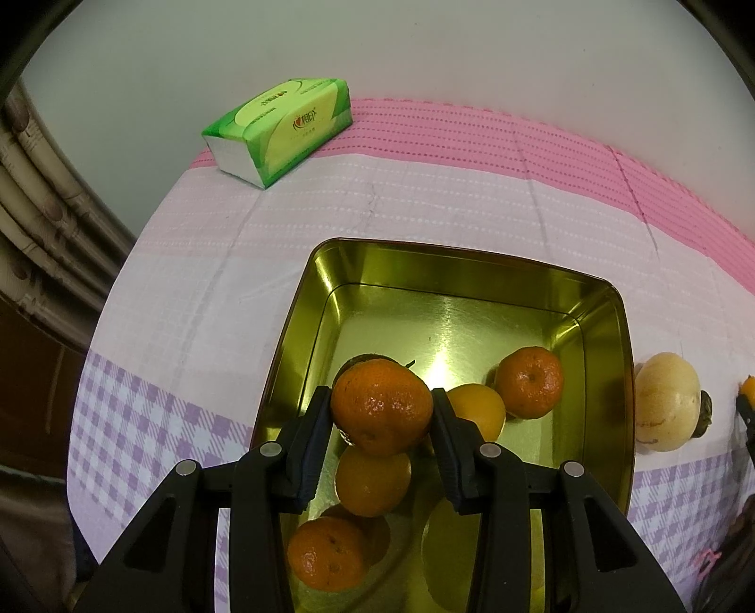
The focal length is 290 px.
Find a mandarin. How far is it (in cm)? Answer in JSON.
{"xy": [381, 407], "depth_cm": 9.2}
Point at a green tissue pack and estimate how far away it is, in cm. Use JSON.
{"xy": [279, 130], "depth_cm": 20.0}
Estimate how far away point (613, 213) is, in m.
0.201
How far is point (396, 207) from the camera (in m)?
0.210
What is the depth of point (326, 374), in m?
0.159
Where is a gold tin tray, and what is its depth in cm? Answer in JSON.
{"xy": [452, 269], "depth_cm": 14.7}
